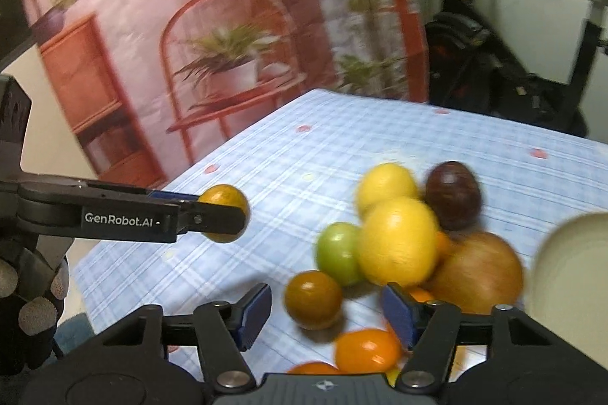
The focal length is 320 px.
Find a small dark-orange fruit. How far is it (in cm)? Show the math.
Pixel: (313, 299)
Edges: (283, 300), (344, 300)
Size in pixels = 344 - 283 = 61 px
Actual size ~ 4.0 cm
Depth = focal length * actual size / size in pixels = 320 * 4.0 / 61 = 21.0 cm
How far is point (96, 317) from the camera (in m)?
0.264
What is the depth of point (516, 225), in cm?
25.4
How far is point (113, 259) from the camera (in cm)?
33.3
